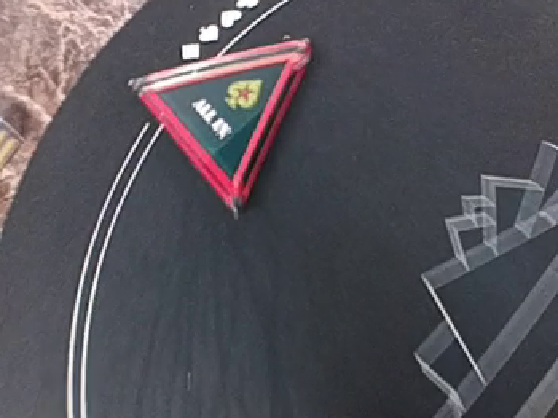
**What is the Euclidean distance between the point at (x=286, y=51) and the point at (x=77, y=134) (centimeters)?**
The straight-line distance between the point at (x=286, y=51) and the point at (x=77, y=134) is 8.9 cm.

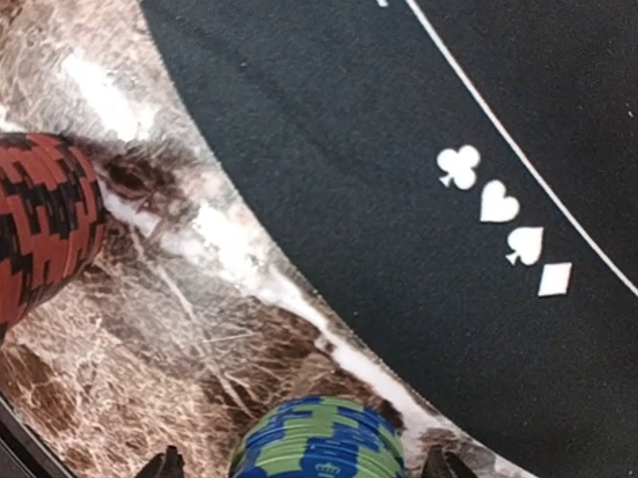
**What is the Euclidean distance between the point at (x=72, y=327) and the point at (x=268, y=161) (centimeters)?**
The straight-line distance between the point at (x=72, y=327) and the point at (x=268, y=161) is 6.8 cm.

